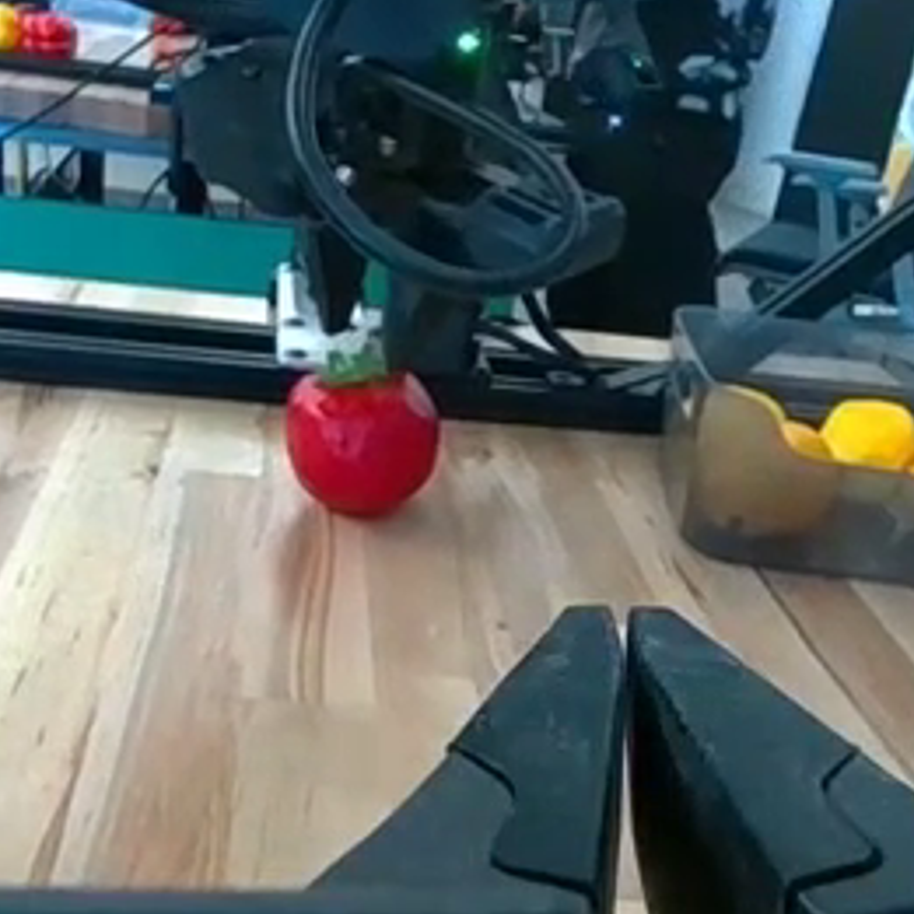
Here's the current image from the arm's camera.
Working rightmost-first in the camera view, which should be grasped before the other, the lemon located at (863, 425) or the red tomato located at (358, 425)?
the lemon
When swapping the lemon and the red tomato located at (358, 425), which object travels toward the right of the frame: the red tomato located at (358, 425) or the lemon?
the red tomato
